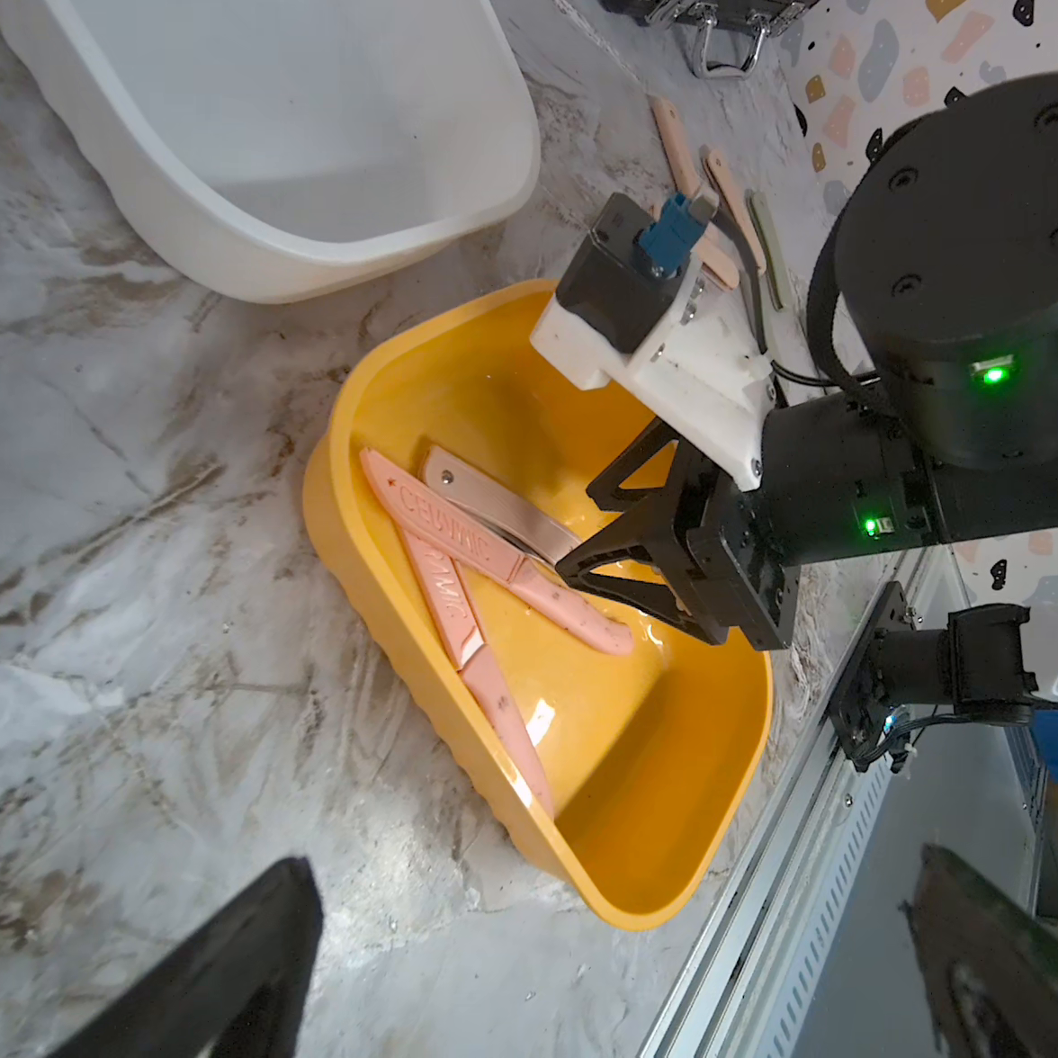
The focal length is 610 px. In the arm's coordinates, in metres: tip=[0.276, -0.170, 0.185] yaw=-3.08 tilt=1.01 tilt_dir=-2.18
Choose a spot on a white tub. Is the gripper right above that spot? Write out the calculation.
White tub: at (304, 122)
Spot straight below the gripper: (275, 792)
Gap right in the picture ≈ -0.024 m, after correcting for the viewing angle (in raw pixels, the point is right of the landing spot)
Gap up in the picture ≈ 0.247 m
Picture right, in the arm's axes = (cos(yaw), sin(yaw)) = (cos(-3.08), sin(-3.08)) = (-0.998, -0.062)
Picture up, in the arm's axes = (-sin(yaw), cos(yaw)) = (0.062, -0.998)
Move = gap right · picture right + gap up · picture up = -0.024 · (-0.998, -0.062) + 0.247 · (0.062, -0.998) = (0.039, -0.245) m
New position = tip + move = (0.276, -0.170) + (0.039, -0.245) = (0.315, -0.415) m
Length of the move = √(0.039² + (-0.245)²) = 0.248 m
Lined up (within 0.02 m)? 0.248 ≥ 0.02, so no
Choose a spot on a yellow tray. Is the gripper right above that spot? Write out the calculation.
Yellow tray: at (658, 730)
Spot straight below the gripper: (275, 792)
Gap right in the picture ≈ 0.188 m
Gap up in the picture ≈ 0.015 m
Picture right, in the arm's axes = (cos(yaw), sin(yaw)) = (cos(-3.08), sin(-3.08)) = (-0.998, -0.062)
Picture up, in the arm's axes = (-sin(yaw), cos(yaw)) = (0.062, -0.998)
Move = gap right · picture right + gap up · picture up = 0.188 · (-0.998, -0.062) + 0.015 · (0.062, -0.998) = (-0.187, -0.027) m
New position = tip + move = (0.276, -0.170) + (-0.187, -0.027) = (0.089, -0.197) m
Length of the move = √((-0.187)² + (-0.027)²) = 0.189 m
Lined up (within 0.02 m)? 0.189 ≥ 0.02, so no
